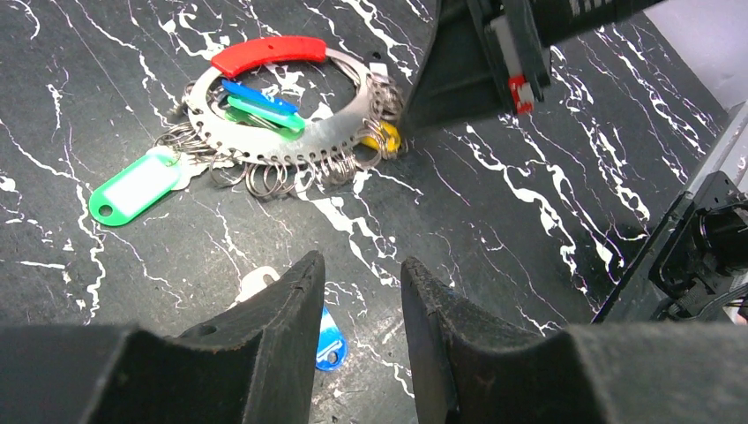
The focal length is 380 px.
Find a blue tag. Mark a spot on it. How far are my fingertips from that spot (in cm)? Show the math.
Where the fingertips would meet: pixel (360, 261), depth ≈ 14.9 cm
Blue tag: pixel (265, 102), depth ≈ 23.6 cm
Ahead = object depth − fingertip depth = 23.6 − 14.9 = 8.7 cm
Right of the fingertips ≈ -6.0 cm
Down from the fingertips ≈ -8.8 cm
Total distance = √(ahead² + right² + down²) = √(8.7² + (-6.0)² + (-8.8)²) = 13.8 cm
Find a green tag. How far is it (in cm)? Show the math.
Pixel: (136, 187)
Edge pixels: (94, 218), (177, 158)
Size in pixels = √((177 − 94)² + (218 − 158)²) = 102 px
True size ≈ 5.1 cm
Distance from the camera = focal length × true size ÷ size in pixels = 380 × 5.1 ÷ 102 = 19.0 cm
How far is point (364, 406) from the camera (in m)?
0.211
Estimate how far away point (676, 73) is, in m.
0.472
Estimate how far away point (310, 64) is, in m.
0.273
